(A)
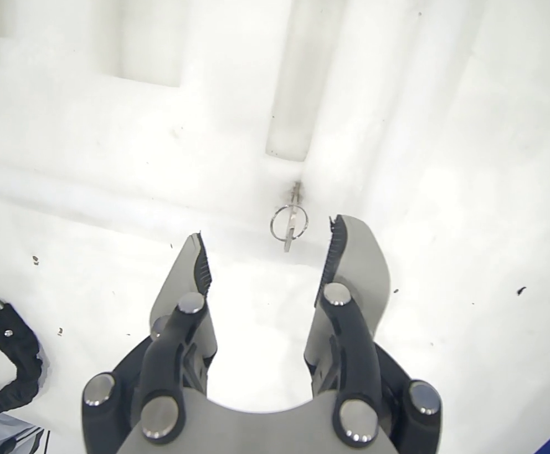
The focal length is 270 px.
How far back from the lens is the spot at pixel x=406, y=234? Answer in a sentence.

From the look of it, the spot at pixel x=406, y=234 is 18.4 cm from the camera.

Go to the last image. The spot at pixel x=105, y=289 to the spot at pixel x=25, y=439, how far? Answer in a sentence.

Measured in 3D, the distance from the spot at pixel x=105, y=289 to the spot at pixel x=25, y=439 is 70.5 cm.

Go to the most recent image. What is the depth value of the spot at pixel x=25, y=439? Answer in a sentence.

The estimated depth of the spot at pixel x=25, y=439 from the camera is 54.3 cm.

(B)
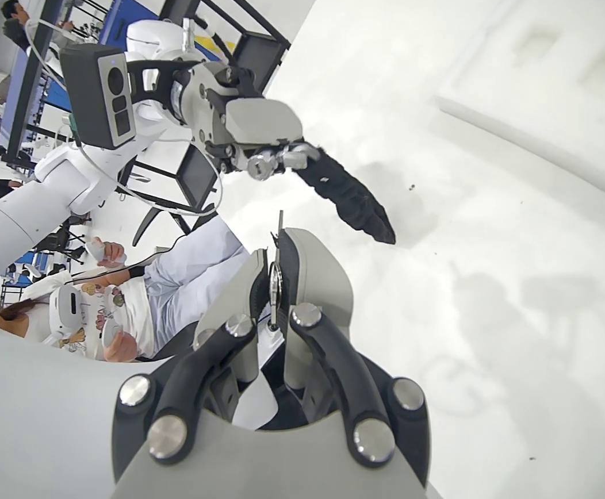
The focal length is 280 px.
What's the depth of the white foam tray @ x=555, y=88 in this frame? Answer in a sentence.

The depth at the white foam tray @ x=555, y=88 is 30.3 cm.

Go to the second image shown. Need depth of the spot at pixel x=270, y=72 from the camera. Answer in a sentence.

The spot at pixel x=270, y=72 is at a depth of 98.3 cm.

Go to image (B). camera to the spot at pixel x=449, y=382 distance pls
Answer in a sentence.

The depth at the spot at pixel x=449, y=382 is 35.8 cm.

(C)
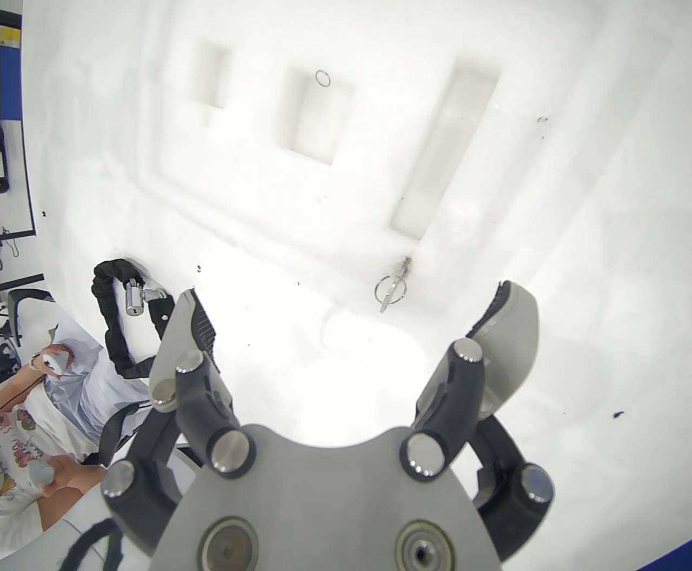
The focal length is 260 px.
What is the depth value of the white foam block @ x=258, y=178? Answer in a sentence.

Relative to the camera, the white foam block @ x=258, y=178 sits at a depth of 19.1 cm.

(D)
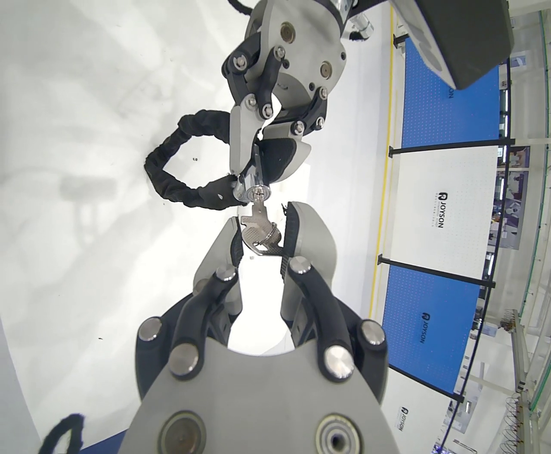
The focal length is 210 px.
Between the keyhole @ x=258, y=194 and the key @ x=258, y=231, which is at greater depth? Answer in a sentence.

Measured from the camera, the farther of the keyhole @ x=258, y=194 and the key @ x=258, y=231 is the keyhole.

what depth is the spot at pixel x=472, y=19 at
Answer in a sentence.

The estimated depth of the spot at pixel x=472, y=19 from the camera is 7.6 cm.

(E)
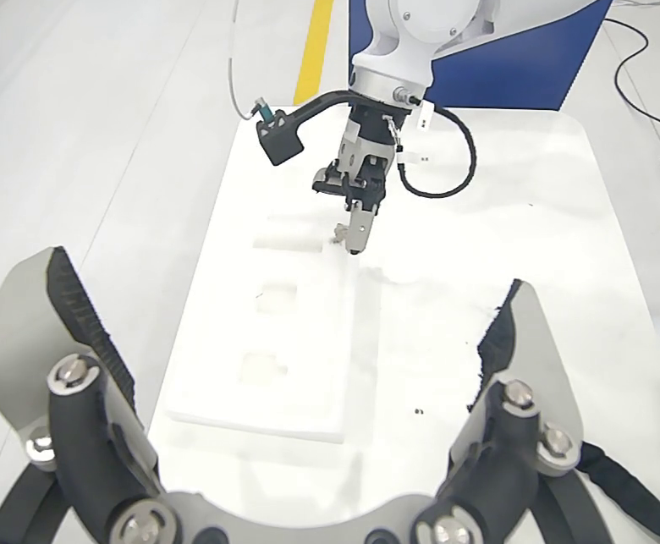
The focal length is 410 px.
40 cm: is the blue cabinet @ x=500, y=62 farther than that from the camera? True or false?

true

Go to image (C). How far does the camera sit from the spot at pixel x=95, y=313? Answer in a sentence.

From the look of it, the spot at pixel x=95, y=313 is 44.7 cm from the camera.

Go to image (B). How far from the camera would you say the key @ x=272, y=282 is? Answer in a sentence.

Seen from the camera, the key @ x=272, y=282 lies at a depth of 11.3 cm.

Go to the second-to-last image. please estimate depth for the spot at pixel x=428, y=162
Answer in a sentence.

Relative to the camera, the spot at pixel x=428, y=162 sits at a depth of 256.0 cm.

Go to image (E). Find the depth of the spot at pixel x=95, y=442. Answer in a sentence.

The range from the camera to the spot at pixel x=95, y=442 is 7.1 cm.

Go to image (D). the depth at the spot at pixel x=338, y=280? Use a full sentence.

The distance between the camera and the spot at pixel x=338, y=280 comes out to 208.5 cm.

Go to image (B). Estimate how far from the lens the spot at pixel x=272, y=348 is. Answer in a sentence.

From the lens, the spot at pixel x=272, y=348 is about 87.9 cm away.

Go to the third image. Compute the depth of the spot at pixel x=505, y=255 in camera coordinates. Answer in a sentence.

The distance between the lens and the spot at pixel x=505, y=255 is 15.0 cm.

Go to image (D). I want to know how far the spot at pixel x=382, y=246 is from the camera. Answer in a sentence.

The distance from the camera to the spot at pixel x=382, y=246 is 291.8 cm.

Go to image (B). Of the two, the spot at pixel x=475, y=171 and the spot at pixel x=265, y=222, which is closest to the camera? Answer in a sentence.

From the camera's viewpoint, the closer of the spot at pixel x=475, y=171 and the spot at pixel x=265, y=222 is the spot at pixel x=475, y=171.

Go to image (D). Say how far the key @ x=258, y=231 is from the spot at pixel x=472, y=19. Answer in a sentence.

Measured in 3D, the distance from the key @ x=258, y=231 to the spot at pixel x=472, y=19 is 14.1 cm.

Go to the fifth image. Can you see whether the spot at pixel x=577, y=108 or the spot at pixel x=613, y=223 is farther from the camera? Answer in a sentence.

Out of the spot at pixel x=577, y=108 and the spot at pixel x=613, y=223, the one further from the camera is the spot at pixel x=577, y=108.

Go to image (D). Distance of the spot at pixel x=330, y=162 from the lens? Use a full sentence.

The distance between the camera and the spot at pixel x=330, y=162 comes out to 174.4 cm.

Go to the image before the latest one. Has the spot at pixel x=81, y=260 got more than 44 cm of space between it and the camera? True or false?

false

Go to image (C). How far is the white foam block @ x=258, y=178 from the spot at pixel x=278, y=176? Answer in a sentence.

The distance from the white foam block @ x=258, y=178 to the spot at pixel x=278, y=176 is 1.7 cm.

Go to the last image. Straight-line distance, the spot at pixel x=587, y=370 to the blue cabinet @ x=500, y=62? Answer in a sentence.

The distance from the spot at pixel x=587, y=370 to the blue cabinet @ x=500, y=62 is 53.4 cm.

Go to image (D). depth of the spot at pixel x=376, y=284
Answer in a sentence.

The distance from the camera to the spot at pixel x=376, y=284 is 288.0 cm.

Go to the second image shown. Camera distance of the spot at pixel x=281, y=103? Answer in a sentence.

In camera coordinates, the spot at pixel x=281, y=103 has a depth of 21.4 cm.

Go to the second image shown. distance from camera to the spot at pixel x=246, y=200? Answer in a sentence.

The z-distance from the camera to the spot at pixel x=246, y=200 is 66.9 cm.

